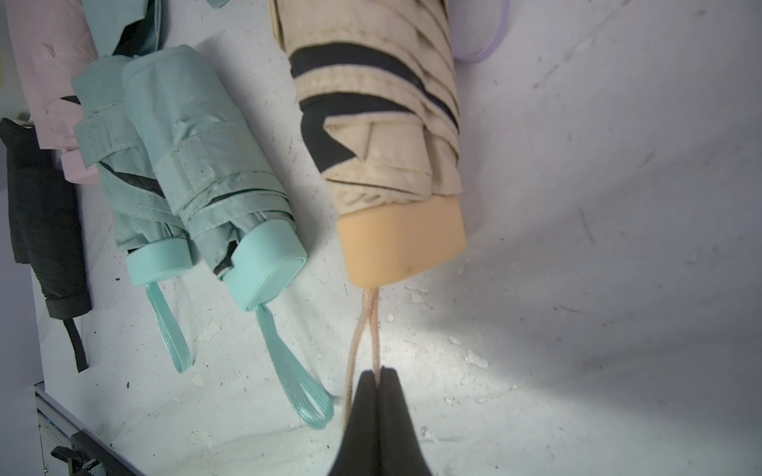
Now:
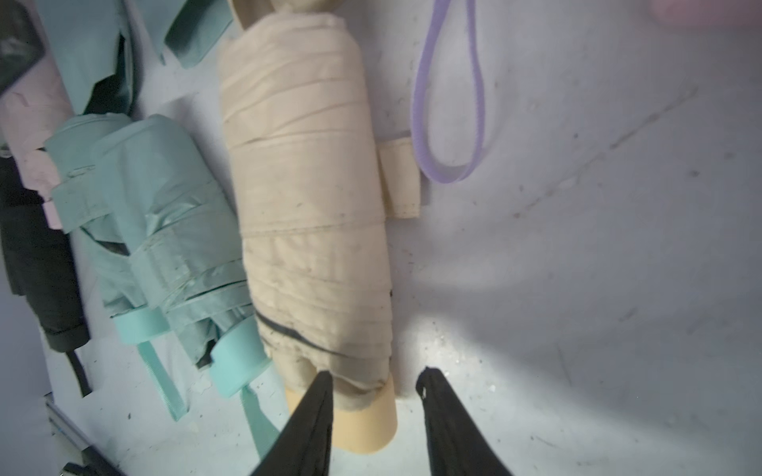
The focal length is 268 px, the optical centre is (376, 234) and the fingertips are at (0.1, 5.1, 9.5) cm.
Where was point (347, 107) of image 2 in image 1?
out of view
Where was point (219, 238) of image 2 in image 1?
[242, 150]
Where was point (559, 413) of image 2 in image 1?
[582, 276]
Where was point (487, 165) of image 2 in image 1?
[508, 42]
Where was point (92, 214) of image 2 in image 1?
[114, 146]
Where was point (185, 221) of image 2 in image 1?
[212, 132]
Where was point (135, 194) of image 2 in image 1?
[163, 108]
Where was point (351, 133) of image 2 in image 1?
out of view
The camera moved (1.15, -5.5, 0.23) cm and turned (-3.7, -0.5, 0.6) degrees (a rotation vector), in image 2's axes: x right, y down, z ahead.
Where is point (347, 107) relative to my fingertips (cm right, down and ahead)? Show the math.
Same point in image 1: out of view, so can't triangulate
Depth by eye ≈ 8.7 cm
Right of the camera ≈ -0.9 cm
Down from the camera ≈ -3.9 cm
Offset = (right, down, depth) - fingertips = (-0.9, -3.9, 8.7) - (0.1, 5.1, 9.5) = (-1.0, -9.0, -0.8) cm
Would closing now pinch that exact spot? no
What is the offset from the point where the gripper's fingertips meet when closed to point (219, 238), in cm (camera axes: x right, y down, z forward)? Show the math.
Same point in image 1: (242, 150)
Lens distortion: small
Without the rotation = (242, 150) rotated by (3.7, 0.5, -0.6) degrees = (241, 132)
Parallax in y = 132 - 238 = -106 px
Pixels from centre = 132 - 234 = -102 px
Depth = (focal length * move down - pixels from centre * move ahead) / parallax = (268 * (-5.5) - (-102) * 0.23) / (-106) = (-1474 - (-23.46)) / (-106) = -1450.54 / (-106) = 13.7 cm
Right of the camera = (x - centre x) * depth / focal length = (219 - 376) * 13.7 / 268 = -8.0 cm
Down from the camera = (y - centre y) * depth / focal length = (238 - 234) * 13.7 / 268 = 0.2 cm
Offset = (right, down, depth) - fingertips = (-8.0, 0.2, 13.7) - (0.1, 5.1, 9.5) = (-8.1, -4.9, 4.2) cm
Would closing now pinch that exact spot? no
